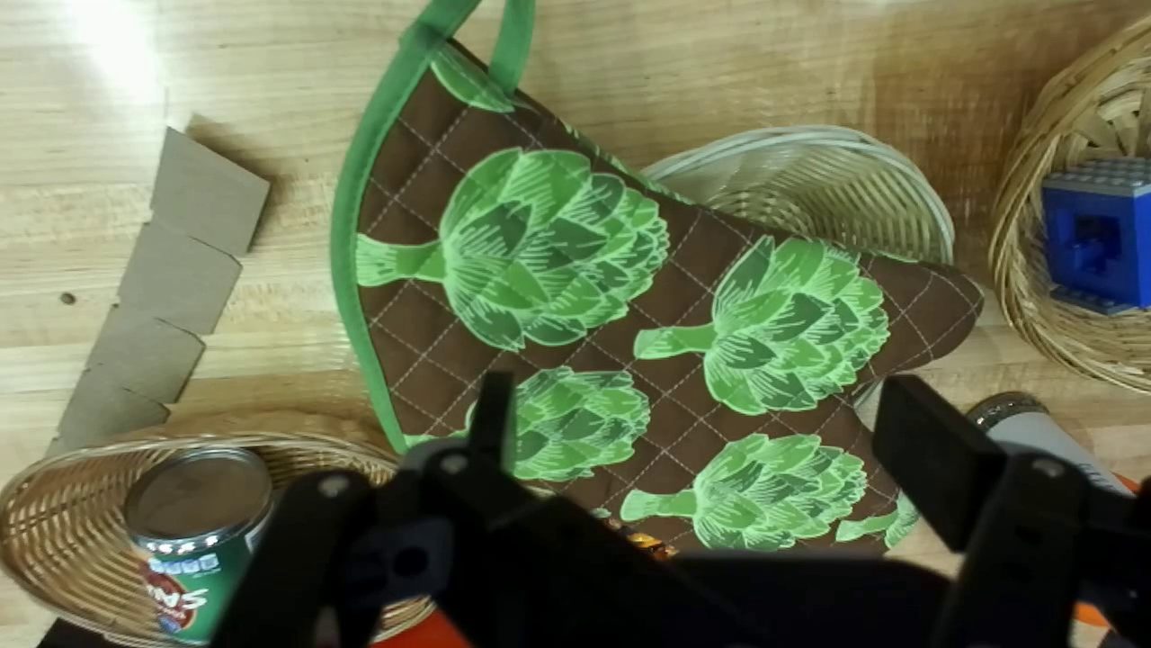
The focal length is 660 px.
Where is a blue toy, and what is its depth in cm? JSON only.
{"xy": [1097, 196], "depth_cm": 28.0}
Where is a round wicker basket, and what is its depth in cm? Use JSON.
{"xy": [1057, 327], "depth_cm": 32.2}
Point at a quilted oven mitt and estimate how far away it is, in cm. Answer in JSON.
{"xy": [693, 329], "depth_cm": 25.1}
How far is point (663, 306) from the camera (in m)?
0.24
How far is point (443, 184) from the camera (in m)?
0.21
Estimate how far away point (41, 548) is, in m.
0.33
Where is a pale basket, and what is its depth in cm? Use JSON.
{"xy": [816, 181], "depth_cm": 29.3}
